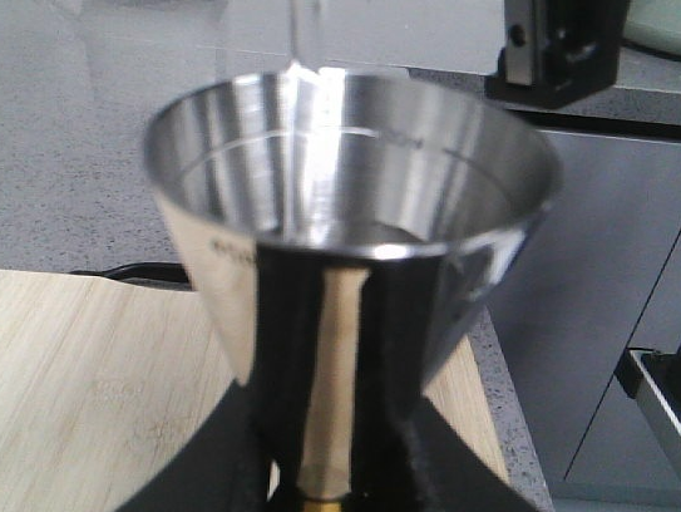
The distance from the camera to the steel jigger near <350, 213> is 0.101 m.
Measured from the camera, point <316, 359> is 0.064 m away.
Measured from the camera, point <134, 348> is 0.263 m away.
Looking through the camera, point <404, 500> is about 0.071 m away.
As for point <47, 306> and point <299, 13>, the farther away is point <47, 306>.
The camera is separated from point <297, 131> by 0.095 m.
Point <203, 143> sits 0.085 m from the camera.
